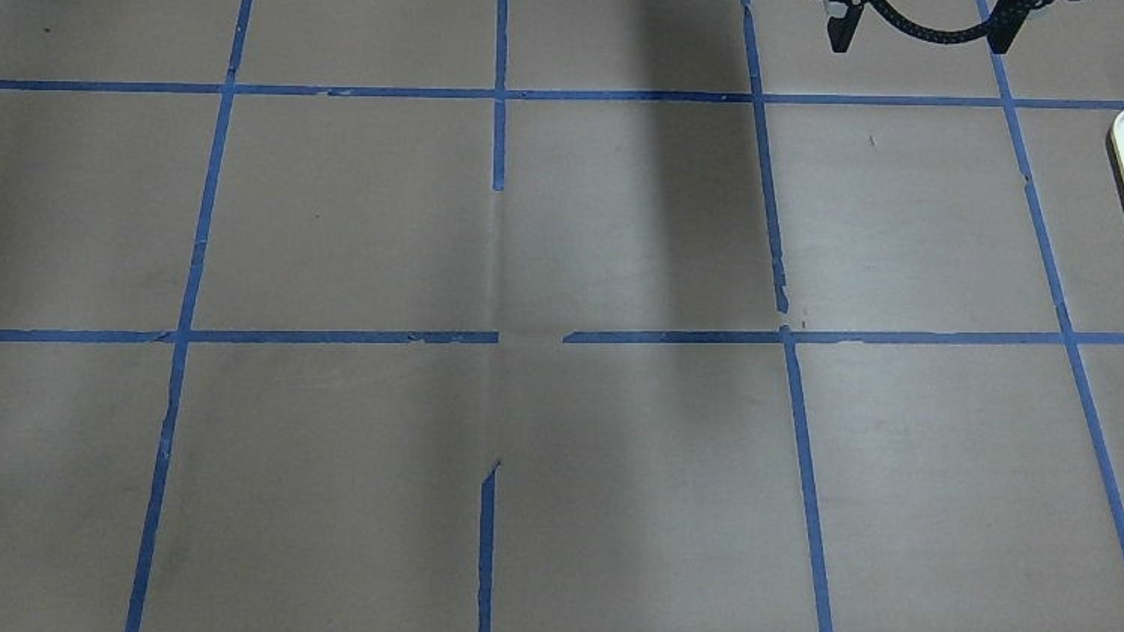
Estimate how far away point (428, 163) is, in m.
0.937
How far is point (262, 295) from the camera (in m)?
0.864
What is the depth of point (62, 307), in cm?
84.6
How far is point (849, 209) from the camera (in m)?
0.932
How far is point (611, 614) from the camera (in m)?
0.753
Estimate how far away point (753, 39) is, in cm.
101.8
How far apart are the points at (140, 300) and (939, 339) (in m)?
0.658
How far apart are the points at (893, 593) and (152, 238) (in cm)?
65.0
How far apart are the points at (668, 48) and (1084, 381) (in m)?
0.463
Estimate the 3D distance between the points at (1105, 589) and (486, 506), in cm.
46.1
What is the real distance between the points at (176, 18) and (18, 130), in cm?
17.1
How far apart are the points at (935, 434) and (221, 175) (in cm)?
63.3
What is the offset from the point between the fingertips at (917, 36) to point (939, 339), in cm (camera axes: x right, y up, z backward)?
10.6, -21.3, -27.3
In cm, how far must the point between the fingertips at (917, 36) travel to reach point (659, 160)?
37.3
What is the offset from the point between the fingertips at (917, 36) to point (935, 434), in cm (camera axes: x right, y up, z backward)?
8.9, -28.2, -23.3
